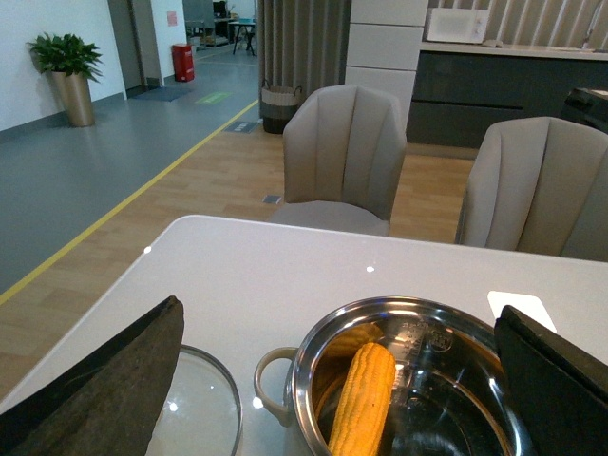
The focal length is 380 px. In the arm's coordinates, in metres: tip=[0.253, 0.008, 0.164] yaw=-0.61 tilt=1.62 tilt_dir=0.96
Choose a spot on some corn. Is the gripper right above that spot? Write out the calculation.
Corn: at (364, 398)
Where the gripper would land: below the picture
Error right in the picture ~ 0.057 m
Error up in the picture ~ 0.164 m
Picture right, in the arm's axes = (cos(yaw), sin(yaw)) = (cos(-0.61), sin(-0.61)) = (0.820, -0.573)
Picture up, in the arm's axes = (-sin(yaw), cos(yaw)) = (0.573, 0.820)
Move = error right * picture right + error up * picture up = 0.057 * (0.820, -0.573) + 0.164 * (0.573, 0.820) = (0.141, 0.102) m
Goal = tip + move = (0.253, 0.008) + (0.141, 0.102) = (0.394, 0.110) m
Distance to move = sqrt(0.141**2 + 0.102**2) = 0.174 m
Lined up (within 0.02 m)? 0.174 >= 0.02, so no
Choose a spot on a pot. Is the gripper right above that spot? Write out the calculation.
Pot: at (399, 308)
Where the gripper would land: below the picture
Error right in the picture ~ 0.107 m
Error up in the picture ~ 0.258 m
Picture right, in the arm's axes = (cos(yaw), sin(yaw)) = (cos(-0.61), sin(-0.61)) = (0.820, -0.573)
Picture up, in the arm's axes = (-sin(yaw), cos(yaw)) = (0.573, 0.820)
Move = error right * picture right + error up * picture up = 0.107 * (0.820, -0.573) + 0.258 * (0.573, 0.820) = (0.236, 0.150) m
Goal = tip + move = (0.253, 0.008) + (0.236, 0.150) = (0.489, 0.158) m
Distance to move = sqrt(0.236**2 + 0.150**2) = 0.280 m
Lined up (within 0.02 m)? 0.280 >= 0.02, so no
